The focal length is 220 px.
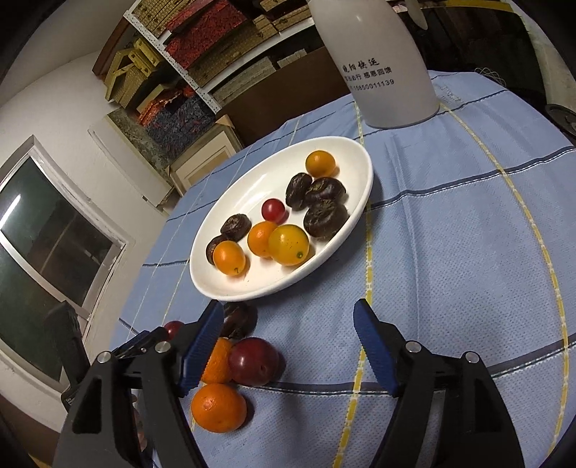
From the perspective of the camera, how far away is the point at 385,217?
19.3 centimetres

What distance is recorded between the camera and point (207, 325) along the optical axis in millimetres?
91

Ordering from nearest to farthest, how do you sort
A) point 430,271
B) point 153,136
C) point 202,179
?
point 430,271 < point 202,179 < point 153,136

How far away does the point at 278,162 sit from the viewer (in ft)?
1.12

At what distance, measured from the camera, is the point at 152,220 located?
1.31 m

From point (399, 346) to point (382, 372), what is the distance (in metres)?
0.01

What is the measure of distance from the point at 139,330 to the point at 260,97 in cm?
112.8

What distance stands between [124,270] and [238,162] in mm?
1128

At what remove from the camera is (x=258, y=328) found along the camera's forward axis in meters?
0.20

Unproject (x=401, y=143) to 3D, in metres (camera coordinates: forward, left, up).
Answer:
(0.241, -0.146, 0.134)

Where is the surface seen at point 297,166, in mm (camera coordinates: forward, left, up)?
(324, -11, 121)

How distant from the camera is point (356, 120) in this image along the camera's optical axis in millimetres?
348

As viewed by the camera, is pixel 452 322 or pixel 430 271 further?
pixel 430 271

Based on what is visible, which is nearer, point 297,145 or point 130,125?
point 297,145

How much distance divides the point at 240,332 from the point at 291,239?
0.10m

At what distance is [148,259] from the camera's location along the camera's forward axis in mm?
535

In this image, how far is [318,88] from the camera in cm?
87.0
